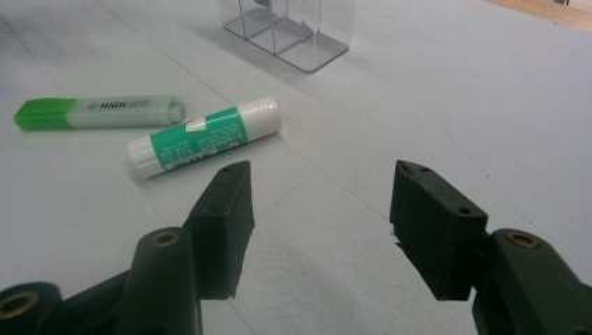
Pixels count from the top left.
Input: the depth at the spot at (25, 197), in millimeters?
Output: 190 millimeters or so.
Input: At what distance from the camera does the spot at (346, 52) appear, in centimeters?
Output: 27.8 centimeters, roughly.
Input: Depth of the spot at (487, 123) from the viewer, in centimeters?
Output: It's roughly 21.9 centimeters from the lens.
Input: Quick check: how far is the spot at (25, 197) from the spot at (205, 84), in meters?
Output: It comes to 0.145 meters.
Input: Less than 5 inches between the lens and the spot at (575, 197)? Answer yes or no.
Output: No.
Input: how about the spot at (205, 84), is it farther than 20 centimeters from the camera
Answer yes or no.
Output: Yes.
